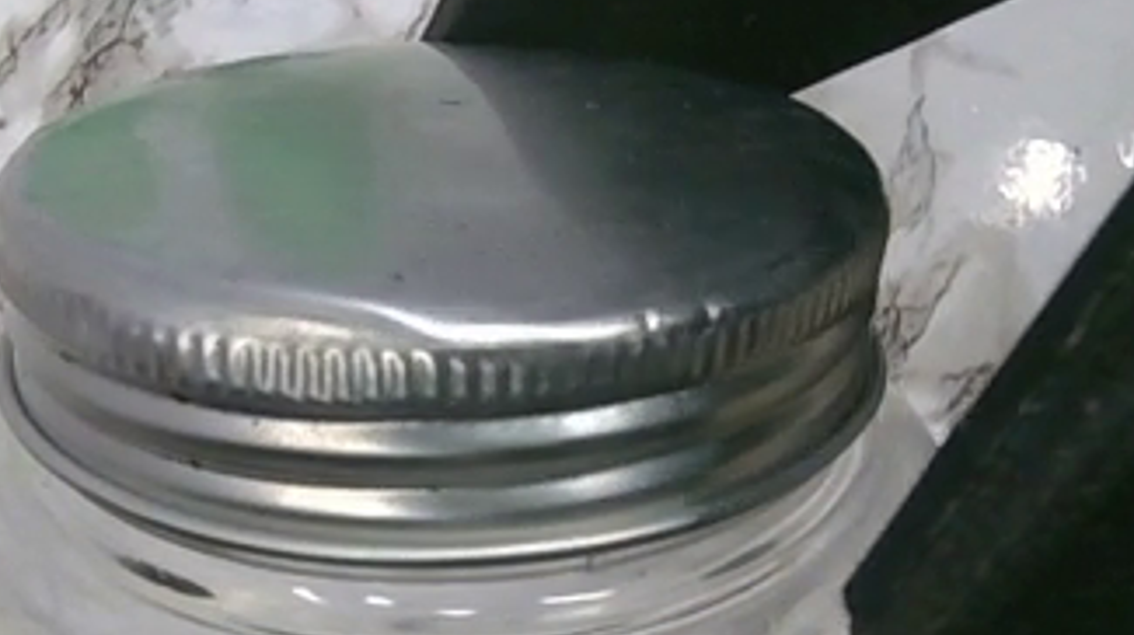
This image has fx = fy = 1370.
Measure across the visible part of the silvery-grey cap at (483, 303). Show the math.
Actual size ≈ 4.4 cm
Opposite edges: (8, 303), (870, 303)
Size in the image = 870 - 8 = 862 px
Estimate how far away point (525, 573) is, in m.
0.063
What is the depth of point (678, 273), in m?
0.065
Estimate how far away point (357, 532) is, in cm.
6.2
